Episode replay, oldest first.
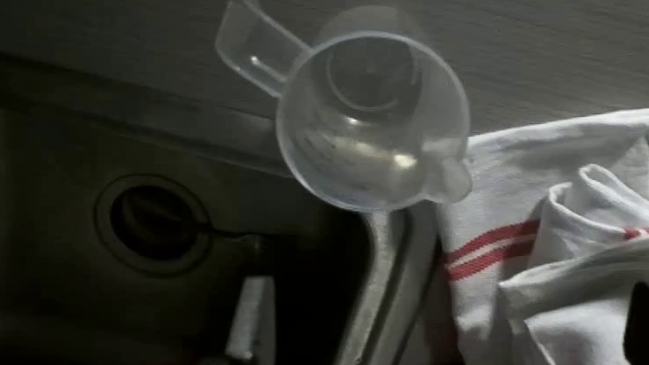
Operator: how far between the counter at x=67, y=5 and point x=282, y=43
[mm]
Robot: Straight line: 153 mm.
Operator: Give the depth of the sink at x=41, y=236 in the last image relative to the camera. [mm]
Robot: 653 mm or so.
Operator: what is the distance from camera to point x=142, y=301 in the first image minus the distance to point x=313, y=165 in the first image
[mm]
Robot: Looks like 367 mm.
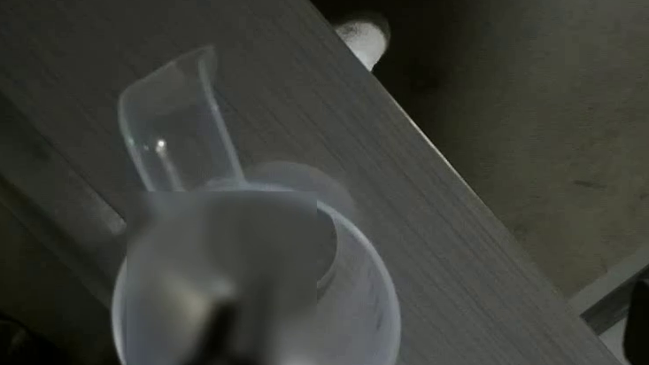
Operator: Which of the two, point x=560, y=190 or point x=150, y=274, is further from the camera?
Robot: Point x=560, y=190.
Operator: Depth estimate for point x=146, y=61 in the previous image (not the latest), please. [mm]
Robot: Around 365 mm.
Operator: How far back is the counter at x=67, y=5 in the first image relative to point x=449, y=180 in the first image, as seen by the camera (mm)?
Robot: Roughly 66 mm farther from the camera.
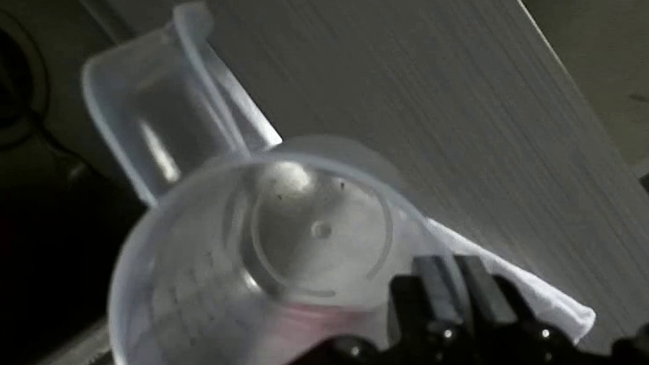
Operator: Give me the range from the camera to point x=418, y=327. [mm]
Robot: About 127 mm from the camera.
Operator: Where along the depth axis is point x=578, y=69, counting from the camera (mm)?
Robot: 1170 mm from the camera.
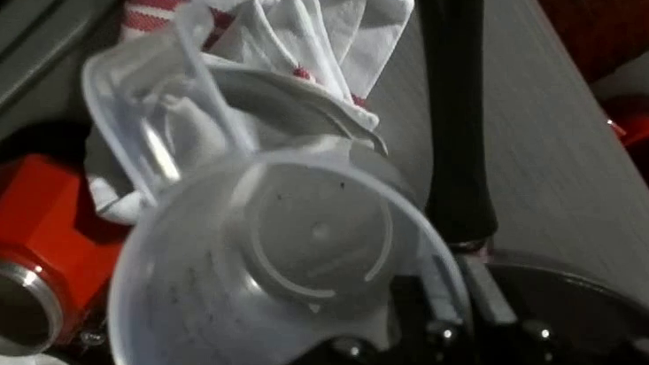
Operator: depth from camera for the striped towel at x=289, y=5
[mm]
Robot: Somewhere near 341 mm.
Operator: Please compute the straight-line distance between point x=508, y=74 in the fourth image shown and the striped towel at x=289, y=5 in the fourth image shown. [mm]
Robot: My estimate is 129 mm.
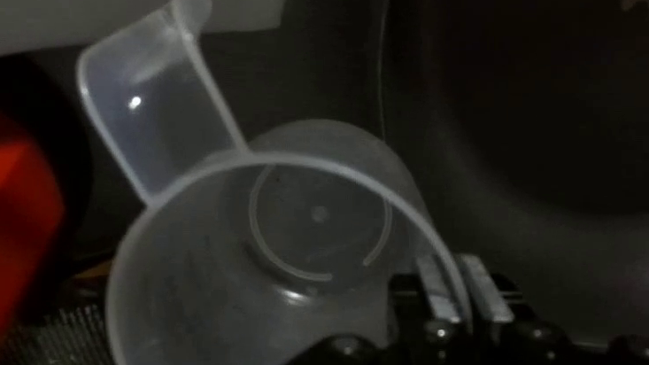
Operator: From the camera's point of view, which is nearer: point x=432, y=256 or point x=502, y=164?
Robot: It looks like point x=432, y=256 is nearer.
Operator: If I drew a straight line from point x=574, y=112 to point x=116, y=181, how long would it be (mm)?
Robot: approx 197 mm
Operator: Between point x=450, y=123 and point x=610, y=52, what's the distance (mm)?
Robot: Roughly 72 mm.
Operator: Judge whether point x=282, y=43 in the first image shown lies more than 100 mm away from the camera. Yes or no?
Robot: yes
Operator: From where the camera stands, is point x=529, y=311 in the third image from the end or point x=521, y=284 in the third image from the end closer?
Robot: Point x=529, y=311 in the third image from the end is the nearer one.
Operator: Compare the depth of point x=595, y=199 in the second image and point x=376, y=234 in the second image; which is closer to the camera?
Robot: The closer one is point x=376, y=234 in the second image.
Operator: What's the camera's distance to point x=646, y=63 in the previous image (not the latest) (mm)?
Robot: That's 534 mm.
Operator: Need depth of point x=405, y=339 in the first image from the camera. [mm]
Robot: 444 mm or so.
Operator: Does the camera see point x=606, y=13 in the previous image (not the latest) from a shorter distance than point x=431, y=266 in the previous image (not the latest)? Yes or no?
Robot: no
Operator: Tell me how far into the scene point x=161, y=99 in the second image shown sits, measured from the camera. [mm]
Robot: Estimated at 176 mm.
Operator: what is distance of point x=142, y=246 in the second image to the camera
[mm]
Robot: About 185 mm.
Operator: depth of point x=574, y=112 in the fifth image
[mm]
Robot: Depth: 285 mm.
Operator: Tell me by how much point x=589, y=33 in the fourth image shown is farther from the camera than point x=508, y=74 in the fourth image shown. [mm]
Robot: Looks like 150 mm.
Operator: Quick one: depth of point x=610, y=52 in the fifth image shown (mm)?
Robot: It's roughly 273 mm from the lens.
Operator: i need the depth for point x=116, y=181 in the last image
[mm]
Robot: I'd say 267 mm.
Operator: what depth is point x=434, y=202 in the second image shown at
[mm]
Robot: That's 259 mm.
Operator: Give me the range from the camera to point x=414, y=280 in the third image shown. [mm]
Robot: I'd estimate 154 mm.
